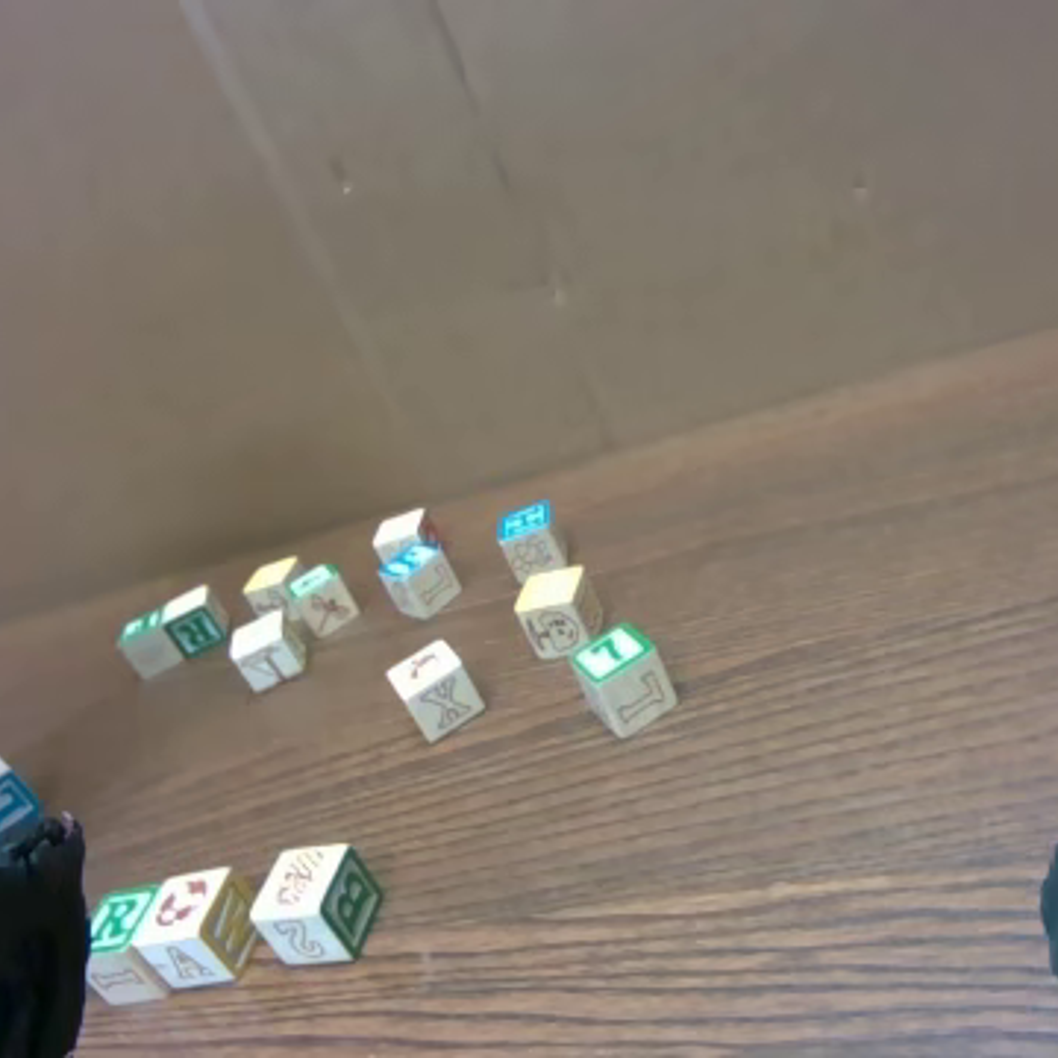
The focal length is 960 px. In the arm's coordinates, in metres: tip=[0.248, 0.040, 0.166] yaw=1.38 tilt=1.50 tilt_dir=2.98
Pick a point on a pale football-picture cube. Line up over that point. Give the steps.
Pale football-picture cube: at (318, 897)
Spot straight below the gripper: below the image
Error right in the image ~ -0.163 m
Error up in the image ~ 0.161 m
Image right, in the arm's axes = (cos(yaw), sin(yaw)) = (cos(1.38), sin(1.38)) = (0.190, 0.982)
Image up, in the arm's axes = (-sin(yaw), cos(yaw)) = (-0.982, 0.190)
Move = error right * image right + error up * image up = -0.163 * (0.190, 0.982) + 0.161 * (-0.982, 0.190) = (-0.189, -0.129) m
New position = tip + move = (0.248, 0.040) + (-0.189, -0.129) = (0.059, -0.089) m
Length of the move = sqrt((-0.189)**2 + (-0.129)**2) = 0.229 m
Lined up to begin with (within 0.02 m)? 0.229 >= 0.02, so no
